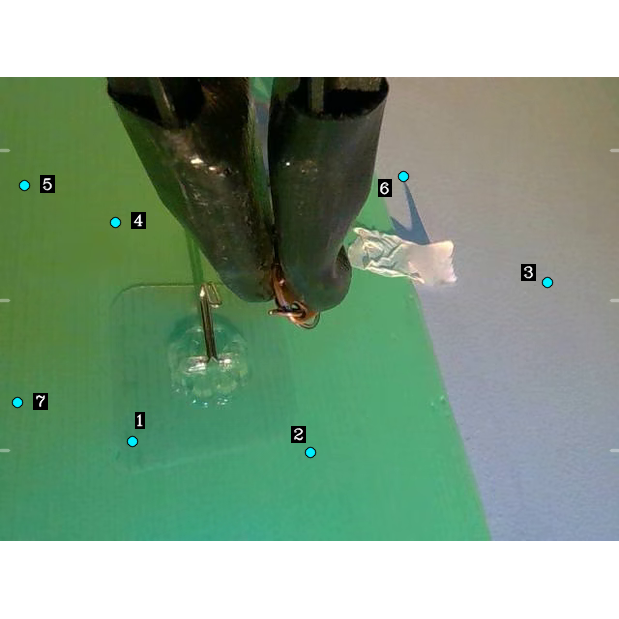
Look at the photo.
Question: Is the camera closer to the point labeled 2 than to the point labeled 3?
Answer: yep

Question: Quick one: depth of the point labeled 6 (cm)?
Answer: approximately 22.6 centimetres

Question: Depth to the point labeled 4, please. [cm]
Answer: approximately 13.4 centimetres

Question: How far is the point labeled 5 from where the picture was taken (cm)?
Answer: approximately 12.8 centimetres

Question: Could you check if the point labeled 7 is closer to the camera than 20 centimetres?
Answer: yep

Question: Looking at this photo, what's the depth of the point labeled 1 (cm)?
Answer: approximately 11.1 centimetres

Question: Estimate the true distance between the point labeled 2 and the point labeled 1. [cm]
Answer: approximately 5.6 centimetres

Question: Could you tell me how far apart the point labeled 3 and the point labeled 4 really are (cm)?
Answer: approximately 25.0 centimetres

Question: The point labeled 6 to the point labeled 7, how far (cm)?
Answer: approximately 20.7 centimetres

